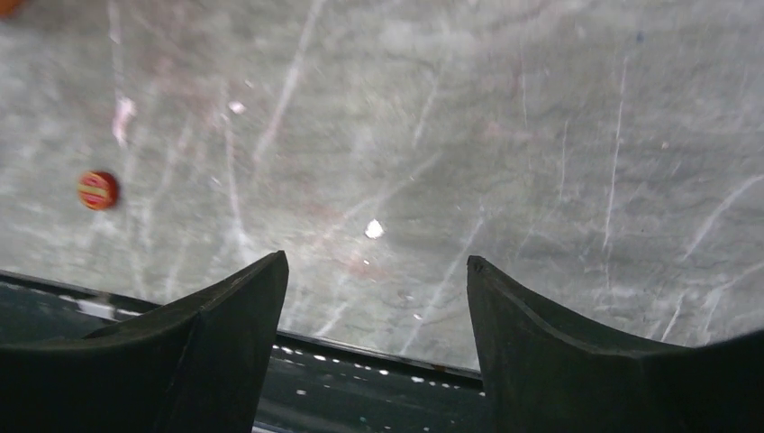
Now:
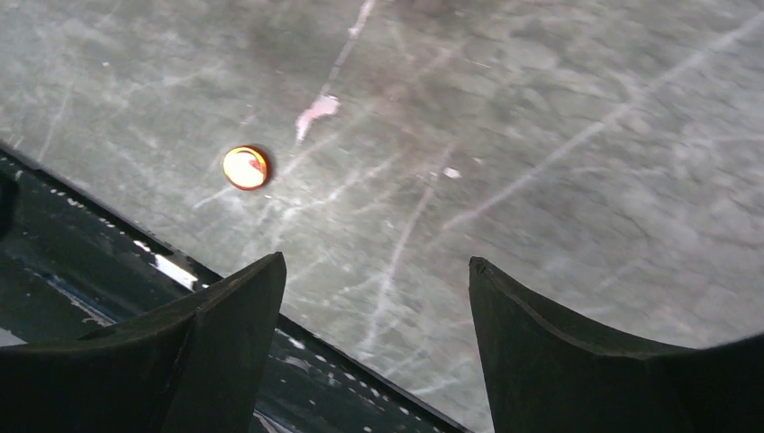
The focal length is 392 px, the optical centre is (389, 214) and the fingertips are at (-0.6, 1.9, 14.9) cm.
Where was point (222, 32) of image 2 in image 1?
[40, 94]
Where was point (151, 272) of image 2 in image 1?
[82, 318]
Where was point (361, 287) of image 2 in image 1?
[225, 250]
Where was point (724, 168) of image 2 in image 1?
out of view
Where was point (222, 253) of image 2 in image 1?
[120, 275]
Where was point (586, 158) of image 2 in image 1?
[328, 27]
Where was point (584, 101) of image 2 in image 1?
out of view
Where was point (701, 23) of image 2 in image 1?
out of view
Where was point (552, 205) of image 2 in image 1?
[328, 85]
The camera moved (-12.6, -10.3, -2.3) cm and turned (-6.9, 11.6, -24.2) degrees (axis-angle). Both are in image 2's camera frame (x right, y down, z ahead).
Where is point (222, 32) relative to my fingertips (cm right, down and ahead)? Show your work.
Match in image 1: (40, 94)
Lens distortion: small
With the camera's turn undone = (40, 94) rotated by (6.9, -11.6, 24.2) degrees = (-45, -194)
Parallax in x = -45 - 222 = -267 px
Pixels from centre = -45 - 389 = -434 px
Depth = (focal length * move right - pixels from centre * move ahead) / parallax = (392 * (-12.6) - (-434) * (-2.3)) / (-267) = (-4939.2 - 998.2) / (-267) = -5937.4 / (-267) = 22.2 cm
Right of the camera = (x - centre x) * depth / focal length = (222 - 389) * 22.2 / 392 = -9.5 cm
Down from the camera = (y - centre y) * depth / focal length = (32 - 214) * 22.2 / 392 = -10.3 cm
Offset = (right, down, depth) - fingertips = (-9.5, -10.3, 22.2) - (-0.6, 1.9, 14.9) = (-8.9, -12.2, 7.3) cm
Between the fingers? no
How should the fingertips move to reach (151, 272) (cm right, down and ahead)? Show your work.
Match in image 1: (82, 318)
Lens distortion: small
With the camera's turn undone = (82, 318) rotated by (6.9, -11.6, 24.2) degrees = (-79, 106)
Parallax in x = -79 - 151 = -230 px
Pixels from centre = -79 - 389 = -468 px
Depth = (focal length * move right - pixels from centre * move ahead) / parallax = (392 * (-12.6) - (-468) * (-2.3)) / (-230) = (-4939.2 - 1076.4) / (-230) = -6015.6 / (-230) = 26.2 cm
Right of the camera = (x - centre x) * depth / focal length = (151 - 389) * 26.2 / 392 = -15.9 cm
Down from the camera = (y - centre y) * depth / focal length = (272 - 214) * 26.2 / 392 = 3.9 cm
Offset = (right, down, depth) - fingertips = (-15.9, 3.9, 26.2) - (-0.6, 1.9, 14.9) = (-15.3, 2.0, 11.3) cm
Between the fingers? no
